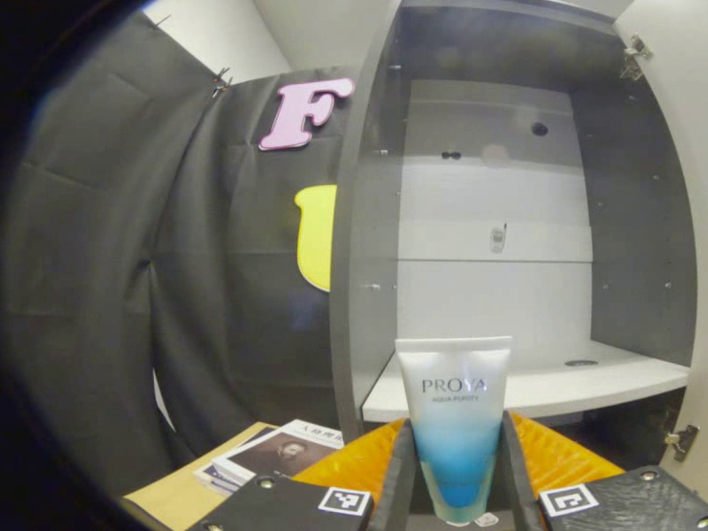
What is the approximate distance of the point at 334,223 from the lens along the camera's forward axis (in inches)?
10.38

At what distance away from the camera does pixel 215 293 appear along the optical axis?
35.24 inches

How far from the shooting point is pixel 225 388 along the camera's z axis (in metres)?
0.867

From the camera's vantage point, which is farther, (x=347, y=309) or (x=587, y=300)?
(x=587, y=300)

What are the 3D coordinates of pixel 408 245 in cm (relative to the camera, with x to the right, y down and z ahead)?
(9.9, -4.1, 55.3)

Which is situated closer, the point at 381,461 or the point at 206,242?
the point at 381,461

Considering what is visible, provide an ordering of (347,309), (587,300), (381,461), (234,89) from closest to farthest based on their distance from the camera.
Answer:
(381,461)
(347,309)
(587,300)
(234,89)

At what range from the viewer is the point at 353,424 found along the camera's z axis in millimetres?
236

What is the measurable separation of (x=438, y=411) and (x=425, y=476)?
1.95 inches

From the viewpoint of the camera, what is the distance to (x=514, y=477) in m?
0.066

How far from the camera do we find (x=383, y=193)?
1.292ft

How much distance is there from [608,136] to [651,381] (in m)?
0.480

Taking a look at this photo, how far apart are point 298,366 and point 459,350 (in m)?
0.798

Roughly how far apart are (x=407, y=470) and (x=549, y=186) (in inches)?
24.38

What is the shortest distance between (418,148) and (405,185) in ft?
0.339

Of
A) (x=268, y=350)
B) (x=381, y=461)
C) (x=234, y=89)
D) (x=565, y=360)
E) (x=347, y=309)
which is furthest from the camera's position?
(x=234, y=89)

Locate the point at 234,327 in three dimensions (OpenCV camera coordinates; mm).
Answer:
(-379, 204, 873)

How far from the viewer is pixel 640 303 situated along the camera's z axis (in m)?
0.280

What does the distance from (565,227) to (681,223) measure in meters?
0.291

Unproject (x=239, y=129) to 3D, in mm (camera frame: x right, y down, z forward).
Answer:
(-494, -577, 1030)

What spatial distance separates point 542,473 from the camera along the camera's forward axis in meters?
0.064

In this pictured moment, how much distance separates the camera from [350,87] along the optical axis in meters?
0.995

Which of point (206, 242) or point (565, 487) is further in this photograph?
point (206, 242)
